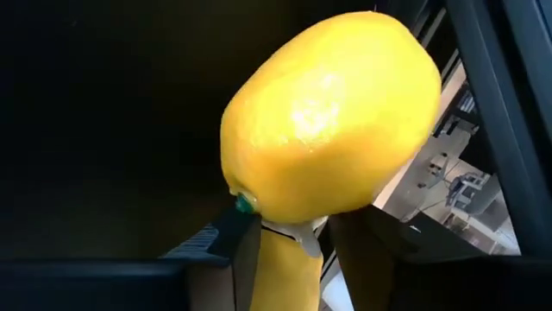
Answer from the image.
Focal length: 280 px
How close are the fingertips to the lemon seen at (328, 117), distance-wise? 2.1 in
